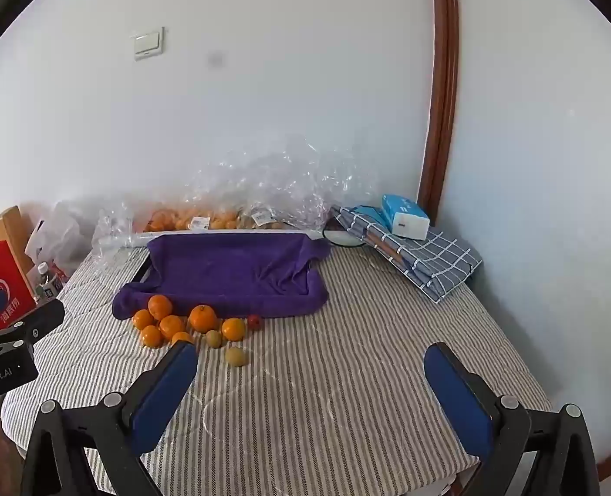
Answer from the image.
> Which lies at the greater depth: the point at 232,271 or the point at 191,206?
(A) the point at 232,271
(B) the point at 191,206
B
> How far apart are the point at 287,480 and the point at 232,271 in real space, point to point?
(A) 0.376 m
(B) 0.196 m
A
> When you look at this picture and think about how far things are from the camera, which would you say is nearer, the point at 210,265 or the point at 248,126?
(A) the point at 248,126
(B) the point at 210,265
B
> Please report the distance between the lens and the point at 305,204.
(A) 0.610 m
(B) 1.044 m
A
